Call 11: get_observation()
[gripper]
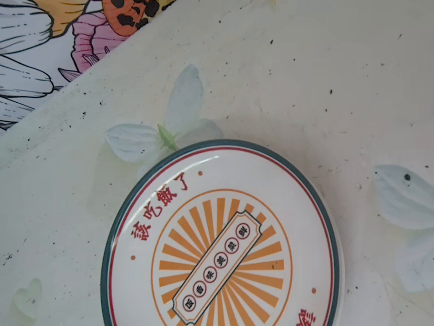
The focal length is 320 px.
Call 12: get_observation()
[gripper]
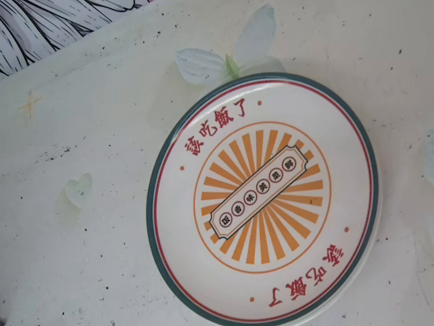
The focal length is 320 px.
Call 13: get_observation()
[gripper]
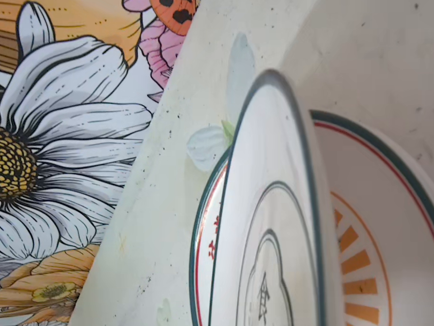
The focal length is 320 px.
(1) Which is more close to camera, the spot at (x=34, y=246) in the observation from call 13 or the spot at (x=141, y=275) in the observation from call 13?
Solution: The spot at (x=141, y=275) in the observation from call 13
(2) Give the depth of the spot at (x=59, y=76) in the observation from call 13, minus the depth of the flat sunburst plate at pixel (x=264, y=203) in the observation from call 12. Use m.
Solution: 0.088 m
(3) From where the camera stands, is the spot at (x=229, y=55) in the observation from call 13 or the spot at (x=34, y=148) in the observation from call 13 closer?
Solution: The spot at (x=229, y=55) in the observation from call 13
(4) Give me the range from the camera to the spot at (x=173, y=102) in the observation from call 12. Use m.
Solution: 0.334 m
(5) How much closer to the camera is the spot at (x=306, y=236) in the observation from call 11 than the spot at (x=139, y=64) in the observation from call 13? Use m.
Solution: 0.139 m
